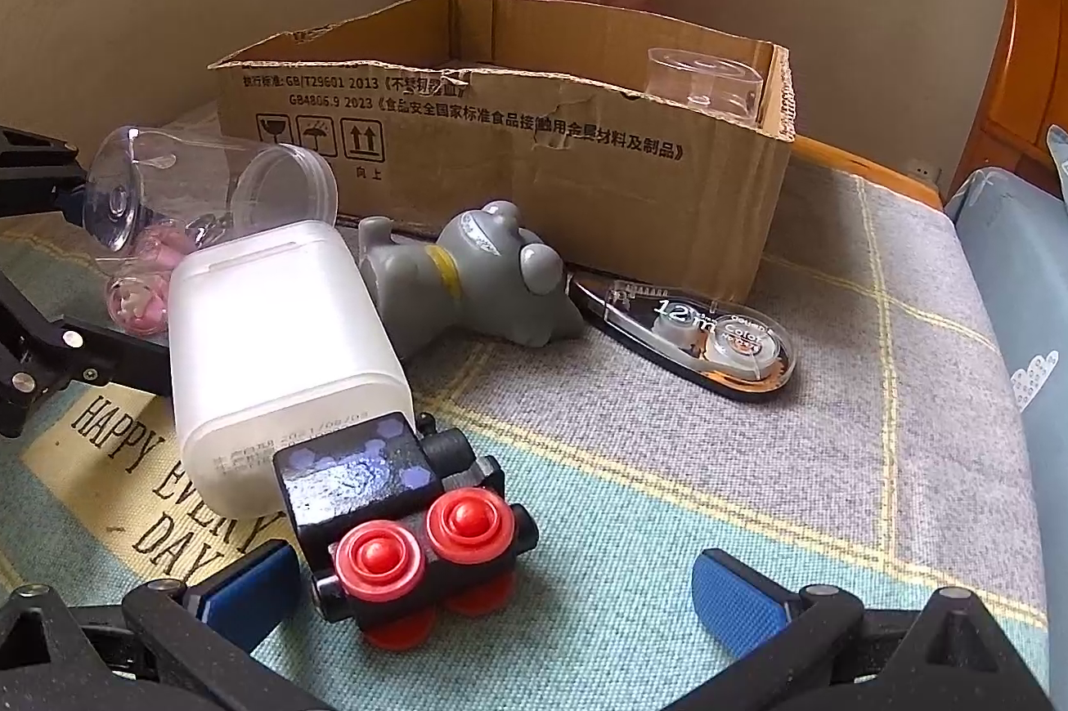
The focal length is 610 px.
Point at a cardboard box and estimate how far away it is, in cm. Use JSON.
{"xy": [437, 105], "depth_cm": 20.6}
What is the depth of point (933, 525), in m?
0.158
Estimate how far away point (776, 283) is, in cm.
24.3
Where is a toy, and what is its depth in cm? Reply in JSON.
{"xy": [487, 275], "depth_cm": 18.4}
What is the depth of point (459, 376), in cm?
19.9
